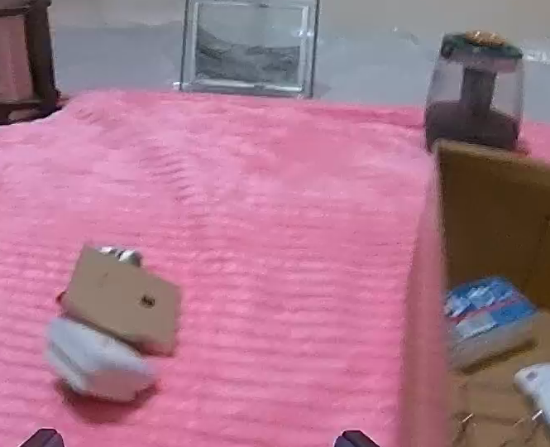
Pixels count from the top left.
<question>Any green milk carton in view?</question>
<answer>no</answer>
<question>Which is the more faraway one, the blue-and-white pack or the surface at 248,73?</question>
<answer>the surface at 248,73</answer>
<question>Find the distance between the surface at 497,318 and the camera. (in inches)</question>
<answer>16.8in</answer>
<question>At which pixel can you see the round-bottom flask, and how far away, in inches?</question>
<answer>no round-bottom flask visible</answer>
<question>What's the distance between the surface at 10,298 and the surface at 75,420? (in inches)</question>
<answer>6.5in</answer>
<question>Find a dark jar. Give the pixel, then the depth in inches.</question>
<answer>475,90, 28.0in</answer>
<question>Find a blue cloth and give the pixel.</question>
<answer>no blue cloth in this image</answer>
